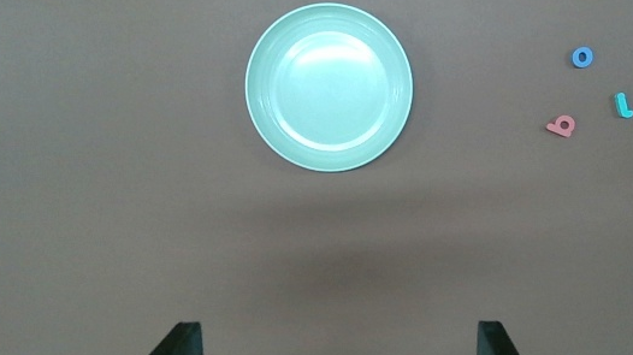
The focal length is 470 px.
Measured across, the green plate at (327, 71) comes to 8 in.
